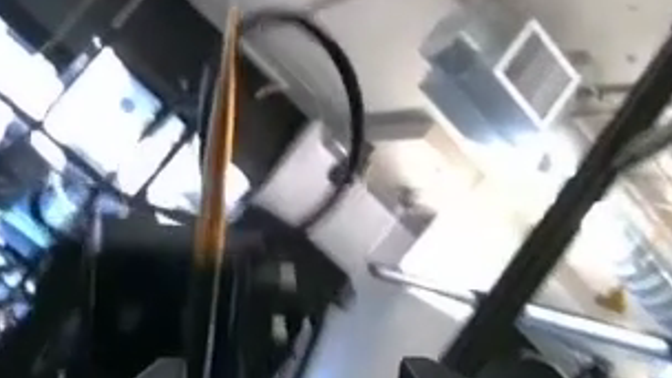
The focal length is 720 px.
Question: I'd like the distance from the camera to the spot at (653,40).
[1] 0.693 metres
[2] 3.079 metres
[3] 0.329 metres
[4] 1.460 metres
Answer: 2

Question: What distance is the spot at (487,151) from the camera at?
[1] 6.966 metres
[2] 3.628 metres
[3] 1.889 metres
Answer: 2

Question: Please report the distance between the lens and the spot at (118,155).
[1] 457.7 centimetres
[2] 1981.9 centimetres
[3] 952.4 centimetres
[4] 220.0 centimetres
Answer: 1

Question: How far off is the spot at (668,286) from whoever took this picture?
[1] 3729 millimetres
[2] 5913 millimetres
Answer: 1

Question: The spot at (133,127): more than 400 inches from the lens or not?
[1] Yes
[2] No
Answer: 2

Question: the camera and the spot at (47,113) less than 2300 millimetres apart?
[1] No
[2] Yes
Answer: 1

